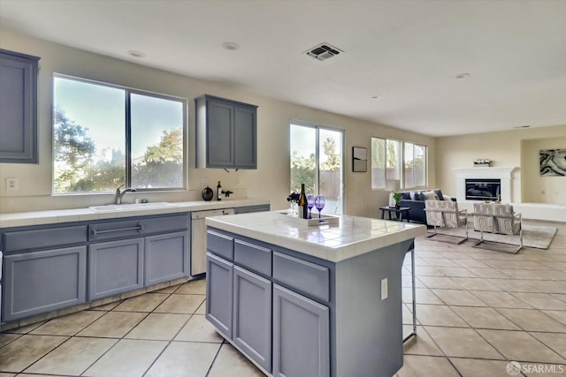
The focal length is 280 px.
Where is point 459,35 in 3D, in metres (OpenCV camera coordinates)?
(1.72, -1.49, 2.70)

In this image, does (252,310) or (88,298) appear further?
(88,298)

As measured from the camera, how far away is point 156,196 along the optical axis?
136 inches

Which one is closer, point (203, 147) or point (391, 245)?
point (391, 245)

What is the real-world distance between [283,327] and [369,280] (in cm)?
54

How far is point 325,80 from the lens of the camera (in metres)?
3.93

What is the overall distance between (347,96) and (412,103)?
142 cm

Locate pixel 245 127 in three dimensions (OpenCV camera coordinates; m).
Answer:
(-0.54, -0.88, 3.98)

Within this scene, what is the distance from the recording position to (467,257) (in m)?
4.27

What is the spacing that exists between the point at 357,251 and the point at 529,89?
4.99 meters

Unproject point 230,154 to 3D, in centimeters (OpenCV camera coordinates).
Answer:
(-73, -48, 383)

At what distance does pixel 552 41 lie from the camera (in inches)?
111

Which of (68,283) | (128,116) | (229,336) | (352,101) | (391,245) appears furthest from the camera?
(352,101)

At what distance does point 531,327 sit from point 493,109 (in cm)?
485

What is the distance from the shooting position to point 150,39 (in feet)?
8.96

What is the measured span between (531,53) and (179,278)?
4722 mm

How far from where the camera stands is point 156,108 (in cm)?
355

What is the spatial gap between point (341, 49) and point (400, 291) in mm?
2485

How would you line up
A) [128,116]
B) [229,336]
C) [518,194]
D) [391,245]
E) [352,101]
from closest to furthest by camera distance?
1. [391,245]
2. [229,336]
3. [128,116]
4. [352,101]
5. [518,194]

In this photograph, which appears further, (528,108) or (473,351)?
(528,108)

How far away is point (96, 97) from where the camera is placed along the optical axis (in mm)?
3105

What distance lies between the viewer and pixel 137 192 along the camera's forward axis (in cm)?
331

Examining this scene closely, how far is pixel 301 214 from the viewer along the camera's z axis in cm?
210
